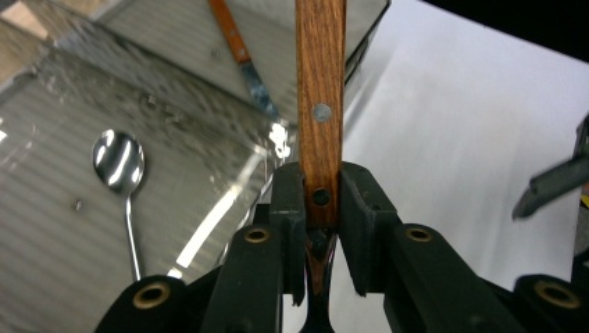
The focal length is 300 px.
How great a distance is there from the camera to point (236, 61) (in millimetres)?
291

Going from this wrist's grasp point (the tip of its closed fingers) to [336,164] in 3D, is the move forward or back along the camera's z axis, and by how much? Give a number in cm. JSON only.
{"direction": "back", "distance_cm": 2.7}

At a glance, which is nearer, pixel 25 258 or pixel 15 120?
pixel 25 258

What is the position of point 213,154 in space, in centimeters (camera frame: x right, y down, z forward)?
(-6.8, -1.0, 25.2)

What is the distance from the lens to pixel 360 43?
0.730 ft

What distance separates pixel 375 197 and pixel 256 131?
13.9 cm

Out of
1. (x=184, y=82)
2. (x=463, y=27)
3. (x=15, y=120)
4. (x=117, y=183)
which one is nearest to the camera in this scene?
(x=184, y=82)

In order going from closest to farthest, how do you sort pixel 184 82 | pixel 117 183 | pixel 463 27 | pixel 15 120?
pixel 184 82 → pixel 117 183 → pixel 15 120 → pixel 463 27

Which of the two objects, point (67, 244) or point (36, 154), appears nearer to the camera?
point (67, 244)

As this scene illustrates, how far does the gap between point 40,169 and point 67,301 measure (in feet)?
0.351

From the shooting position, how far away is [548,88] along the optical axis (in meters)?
0.314

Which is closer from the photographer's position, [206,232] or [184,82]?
[184,82]

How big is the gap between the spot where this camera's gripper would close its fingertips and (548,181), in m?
0.123

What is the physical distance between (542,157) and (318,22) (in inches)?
12.05

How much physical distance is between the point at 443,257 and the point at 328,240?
0.123 ft

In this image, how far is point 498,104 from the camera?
0.302 metres

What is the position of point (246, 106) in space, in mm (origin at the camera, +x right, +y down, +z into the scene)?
(-29, -37, 185)

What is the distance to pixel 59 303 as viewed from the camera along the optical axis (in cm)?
20.1

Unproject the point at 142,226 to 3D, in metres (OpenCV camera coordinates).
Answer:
(-0.114, 0.045, 0.225)

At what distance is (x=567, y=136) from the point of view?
29.1cm

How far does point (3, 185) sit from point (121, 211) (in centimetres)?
9.4

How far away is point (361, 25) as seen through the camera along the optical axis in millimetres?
271

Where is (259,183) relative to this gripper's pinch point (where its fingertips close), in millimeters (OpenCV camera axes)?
(-38, 7, 134)

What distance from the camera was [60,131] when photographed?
252 millimetres

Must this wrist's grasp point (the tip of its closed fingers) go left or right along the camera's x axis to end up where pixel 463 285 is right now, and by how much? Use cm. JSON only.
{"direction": "right", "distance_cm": 2.0}

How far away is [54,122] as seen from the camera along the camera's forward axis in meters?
0.255

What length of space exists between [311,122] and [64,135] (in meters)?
0.261
